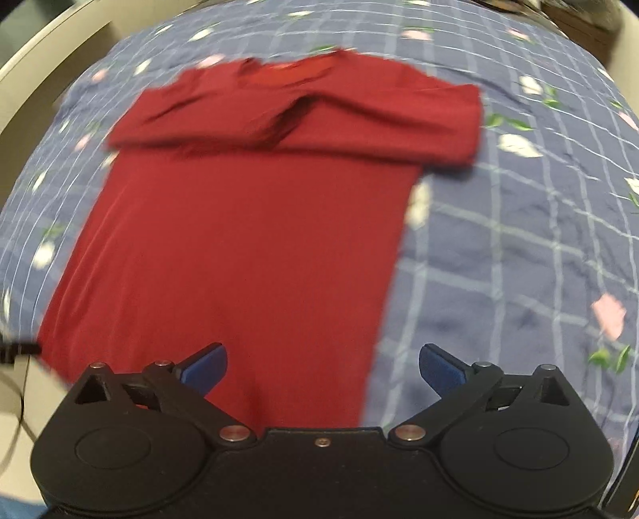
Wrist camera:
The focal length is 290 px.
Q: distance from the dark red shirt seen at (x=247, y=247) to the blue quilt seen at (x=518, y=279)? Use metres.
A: 0.237 metres
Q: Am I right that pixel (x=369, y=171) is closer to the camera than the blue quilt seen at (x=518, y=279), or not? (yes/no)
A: No
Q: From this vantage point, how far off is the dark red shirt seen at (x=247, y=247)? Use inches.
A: 10.0 inches
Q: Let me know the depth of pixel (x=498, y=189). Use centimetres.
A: 24.9 centimetres
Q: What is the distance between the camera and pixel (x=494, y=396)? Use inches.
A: 3.0 inches
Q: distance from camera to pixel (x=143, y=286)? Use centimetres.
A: 25.7 centimetres
